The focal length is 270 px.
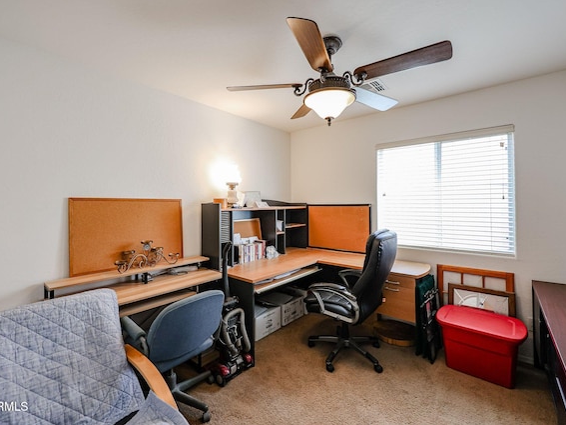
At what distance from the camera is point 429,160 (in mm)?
2882

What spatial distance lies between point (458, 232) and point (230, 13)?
2746mm

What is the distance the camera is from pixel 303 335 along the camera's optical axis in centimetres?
283

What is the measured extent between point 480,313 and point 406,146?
5.83ft

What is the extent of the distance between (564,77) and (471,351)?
2315mm

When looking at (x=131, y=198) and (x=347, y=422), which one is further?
(x=131, y=198)

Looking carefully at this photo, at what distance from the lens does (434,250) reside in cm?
281

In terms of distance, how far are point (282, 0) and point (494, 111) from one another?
2.23 meters

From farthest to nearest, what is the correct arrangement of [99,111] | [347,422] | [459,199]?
1. [459,199]
2. [99,111]
3. [347,422]

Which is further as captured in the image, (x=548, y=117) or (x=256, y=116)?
(x=256, y=116)

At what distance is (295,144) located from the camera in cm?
393

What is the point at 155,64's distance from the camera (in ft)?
6.46

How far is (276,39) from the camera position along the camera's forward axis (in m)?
1.70

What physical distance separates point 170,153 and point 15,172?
3.63 feet

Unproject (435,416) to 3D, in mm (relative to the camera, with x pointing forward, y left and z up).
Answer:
(1791, -1009, -1350)

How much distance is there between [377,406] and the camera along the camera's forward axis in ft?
6.13

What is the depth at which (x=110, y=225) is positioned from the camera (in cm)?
209

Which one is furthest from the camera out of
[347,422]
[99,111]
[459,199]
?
[459,199]

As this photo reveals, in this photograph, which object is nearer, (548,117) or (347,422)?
(347,422)

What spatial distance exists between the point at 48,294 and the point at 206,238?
1.27 metres

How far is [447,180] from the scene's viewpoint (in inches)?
109

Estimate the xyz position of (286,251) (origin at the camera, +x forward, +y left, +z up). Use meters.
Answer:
(3.57, -0.05, -0.52)

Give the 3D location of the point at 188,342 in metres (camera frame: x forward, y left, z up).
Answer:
(1.61, 0.58, -0.79)
